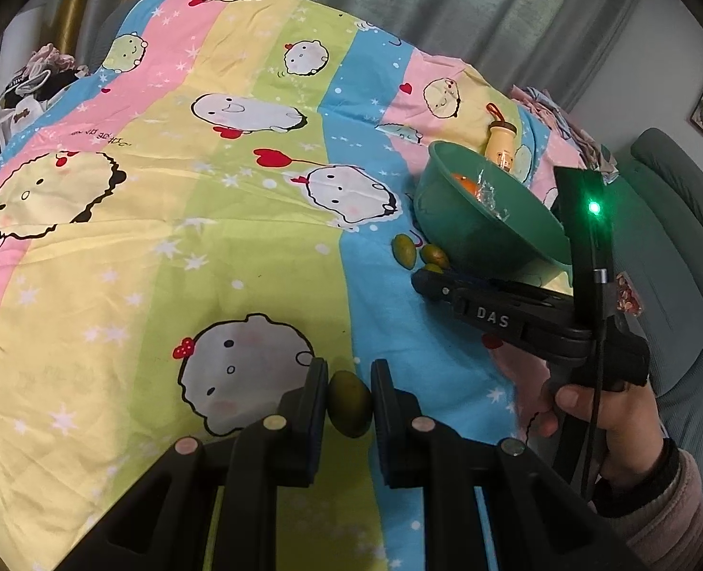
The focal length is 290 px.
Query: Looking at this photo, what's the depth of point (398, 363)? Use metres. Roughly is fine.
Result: 0.17 metres
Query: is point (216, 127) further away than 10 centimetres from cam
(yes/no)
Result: Yes
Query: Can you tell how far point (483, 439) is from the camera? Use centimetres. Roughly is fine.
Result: 15 centimetres
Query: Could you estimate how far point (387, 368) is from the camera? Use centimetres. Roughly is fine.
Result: 11 centimetres
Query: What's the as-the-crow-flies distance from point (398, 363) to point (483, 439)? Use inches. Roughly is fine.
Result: 3 inches
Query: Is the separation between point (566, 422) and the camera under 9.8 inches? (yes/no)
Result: Yes
